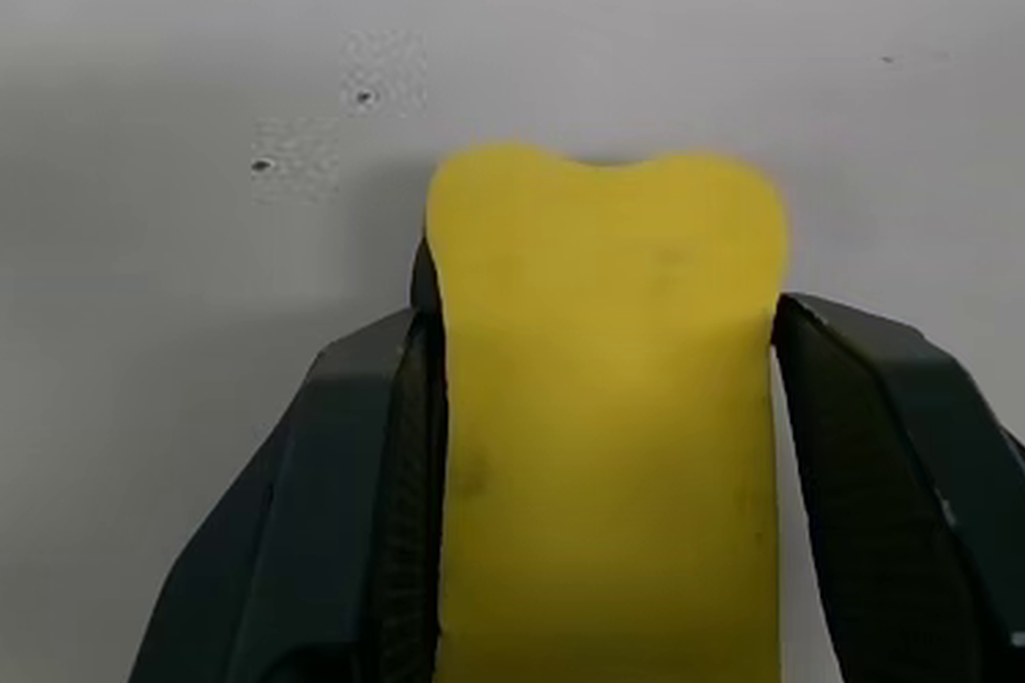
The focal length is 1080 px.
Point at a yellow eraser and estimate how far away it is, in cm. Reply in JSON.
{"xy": [599, 495], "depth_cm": 8.7}
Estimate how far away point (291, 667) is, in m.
0.061
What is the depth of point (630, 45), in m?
0.129
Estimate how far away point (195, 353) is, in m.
0.111
